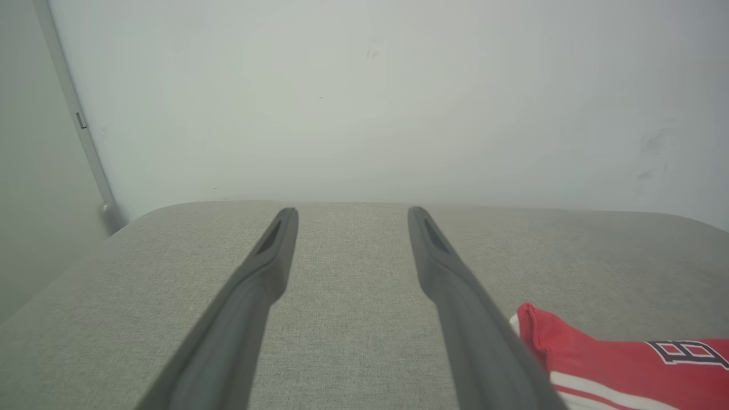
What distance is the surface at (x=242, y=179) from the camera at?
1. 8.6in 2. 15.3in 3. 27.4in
3
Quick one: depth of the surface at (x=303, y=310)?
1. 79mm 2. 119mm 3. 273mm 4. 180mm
3
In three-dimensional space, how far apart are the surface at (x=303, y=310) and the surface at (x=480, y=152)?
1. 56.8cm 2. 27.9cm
1
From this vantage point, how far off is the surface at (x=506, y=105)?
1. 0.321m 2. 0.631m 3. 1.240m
2
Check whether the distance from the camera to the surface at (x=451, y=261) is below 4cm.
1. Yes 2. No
2
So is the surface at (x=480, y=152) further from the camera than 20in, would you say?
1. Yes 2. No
1
